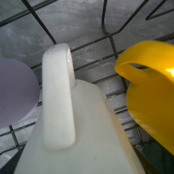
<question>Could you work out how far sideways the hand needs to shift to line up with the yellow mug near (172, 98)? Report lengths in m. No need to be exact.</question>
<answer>Roughly 0.06 m to the right for the yellow mug near (172, 98).</answer>
